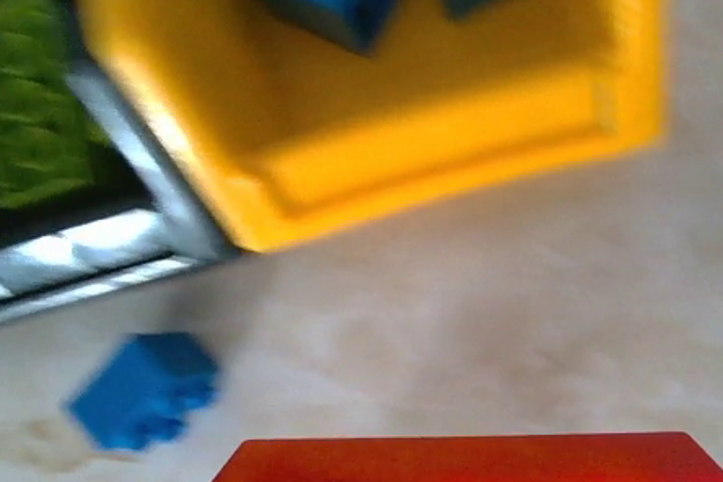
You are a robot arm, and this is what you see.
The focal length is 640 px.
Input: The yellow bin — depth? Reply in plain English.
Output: That's 8.3 inches.
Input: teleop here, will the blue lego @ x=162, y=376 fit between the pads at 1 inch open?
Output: no
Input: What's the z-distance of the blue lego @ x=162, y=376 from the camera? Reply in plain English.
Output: About 7.3 inches.
